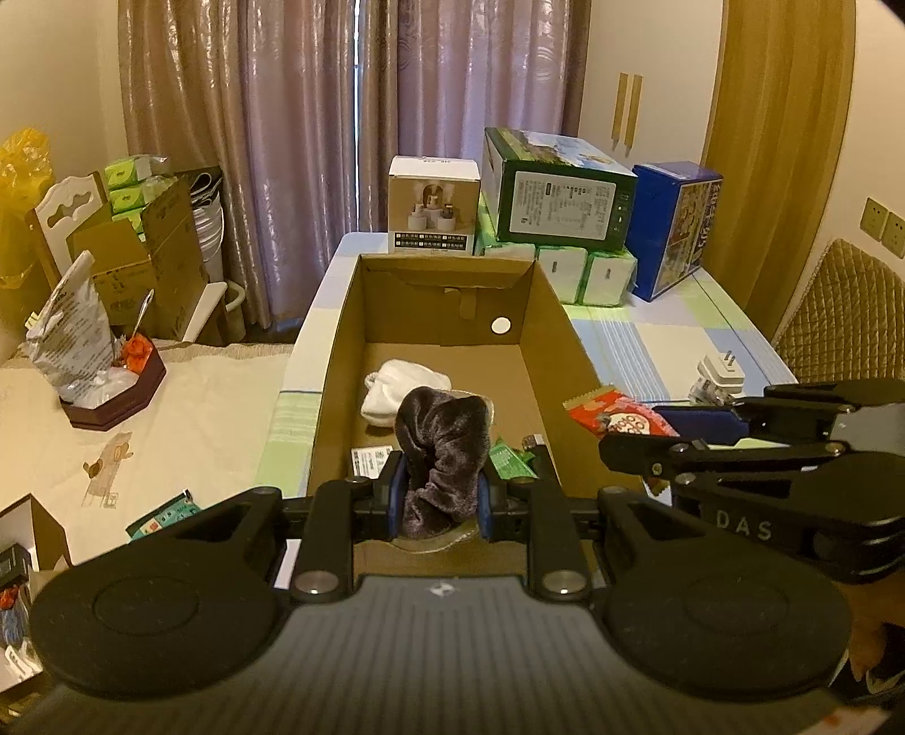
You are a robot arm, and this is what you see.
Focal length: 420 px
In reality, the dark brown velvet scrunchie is twenty-seven millimetres wide.
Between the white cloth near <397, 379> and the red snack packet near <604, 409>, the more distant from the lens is the white cloth.
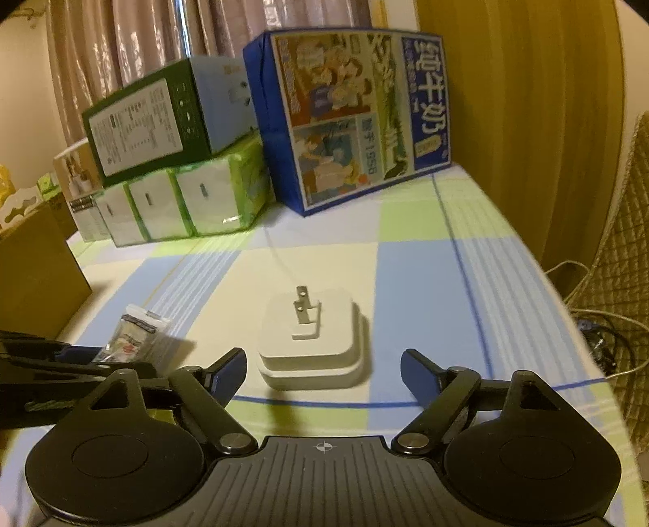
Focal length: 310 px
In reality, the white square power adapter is sixty-two millimetres wide.
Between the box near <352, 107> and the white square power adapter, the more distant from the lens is the box.
